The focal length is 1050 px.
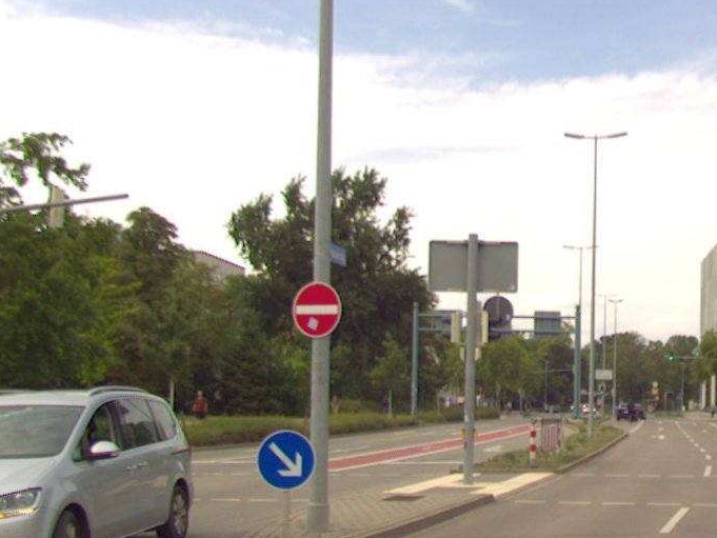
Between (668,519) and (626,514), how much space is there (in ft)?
2.86

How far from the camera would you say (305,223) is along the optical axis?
79.1 meters

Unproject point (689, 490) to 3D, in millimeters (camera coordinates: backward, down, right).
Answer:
(-17557, 3740, 5777)

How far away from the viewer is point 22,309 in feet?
127

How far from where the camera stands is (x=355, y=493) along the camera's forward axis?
54.5 feet

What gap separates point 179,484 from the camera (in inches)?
478

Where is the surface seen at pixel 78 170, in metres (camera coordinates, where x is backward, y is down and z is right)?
(-45.60, -3.71, -10.91)

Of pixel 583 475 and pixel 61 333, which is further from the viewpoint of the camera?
pixel 61 333

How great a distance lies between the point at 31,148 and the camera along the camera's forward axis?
4454 cm

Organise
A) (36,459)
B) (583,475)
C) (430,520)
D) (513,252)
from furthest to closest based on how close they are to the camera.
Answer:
1. (583,475)
2. (513,252)
3. (430,520)
4. (36,459)

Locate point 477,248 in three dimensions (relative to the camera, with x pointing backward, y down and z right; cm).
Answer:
(-1974, -36, 224)

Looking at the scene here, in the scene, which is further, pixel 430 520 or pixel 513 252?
pixel 513 252

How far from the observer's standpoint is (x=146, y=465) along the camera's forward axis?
36.9 feet

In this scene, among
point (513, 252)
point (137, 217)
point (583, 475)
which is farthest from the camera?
point (137, 217)

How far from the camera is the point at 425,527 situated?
40.9 ft

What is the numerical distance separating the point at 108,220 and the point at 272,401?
29.9 meters

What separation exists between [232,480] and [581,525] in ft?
38.0

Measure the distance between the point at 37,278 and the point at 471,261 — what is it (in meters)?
24.0

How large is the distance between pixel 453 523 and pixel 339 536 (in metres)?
2.62

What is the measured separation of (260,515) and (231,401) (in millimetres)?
57338

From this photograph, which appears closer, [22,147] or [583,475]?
[583,475]

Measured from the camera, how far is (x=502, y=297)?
19.6m

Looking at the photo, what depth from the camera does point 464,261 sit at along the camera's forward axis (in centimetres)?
1989
